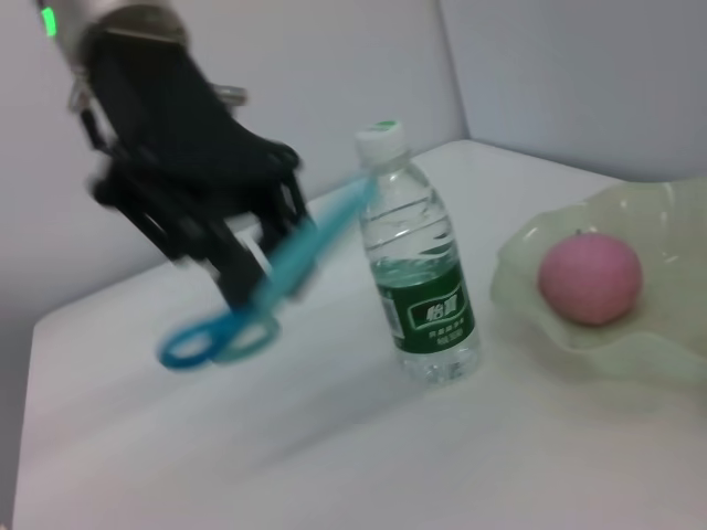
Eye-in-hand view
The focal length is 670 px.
[INFO] point [208, 91]-point [294, 348] closer to camera: Point [208, 91].
[INFO] point [98, 251] depth from viewpoint: 797 millimeters.
[INFO] shallower of point [138, 78] and point [419, 187]: Point [138, 78].
